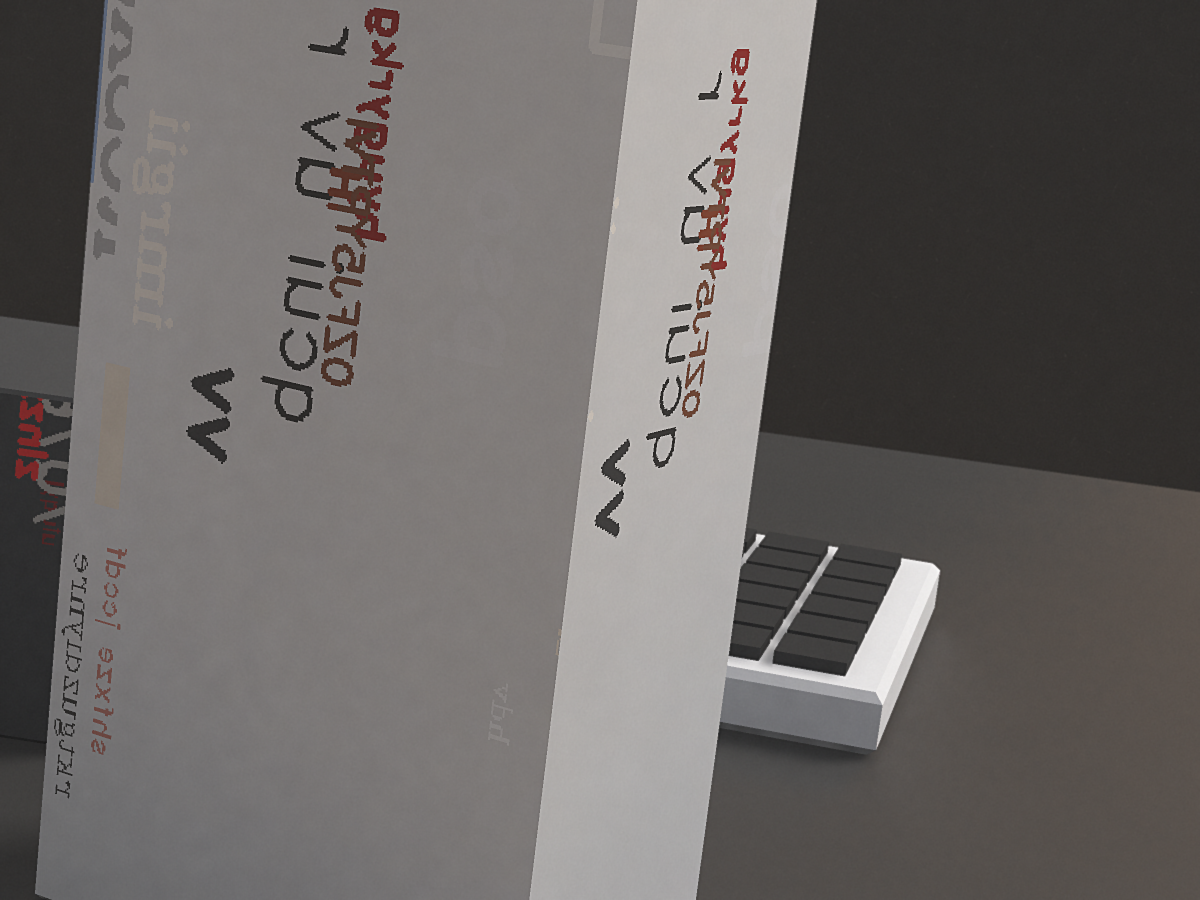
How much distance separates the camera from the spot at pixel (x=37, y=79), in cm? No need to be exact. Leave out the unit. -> 115
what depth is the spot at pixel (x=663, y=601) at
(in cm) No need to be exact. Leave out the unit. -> 39
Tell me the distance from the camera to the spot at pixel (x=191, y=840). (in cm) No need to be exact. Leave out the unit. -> 40
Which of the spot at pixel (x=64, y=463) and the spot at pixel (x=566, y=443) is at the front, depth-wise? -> spot at pixel (x=566, y=443)
